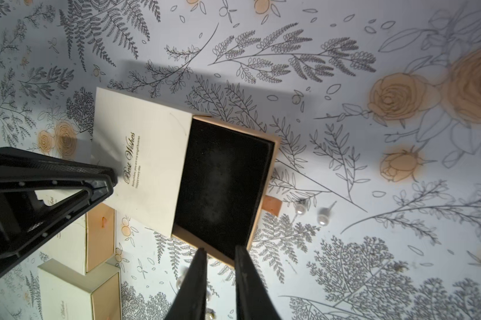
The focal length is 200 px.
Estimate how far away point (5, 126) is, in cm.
28.5
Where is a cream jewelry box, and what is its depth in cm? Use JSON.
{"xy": [191, 164], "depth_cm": 14.5}
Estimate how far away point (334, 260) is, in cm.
14.1
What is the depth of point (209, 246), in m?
0.149
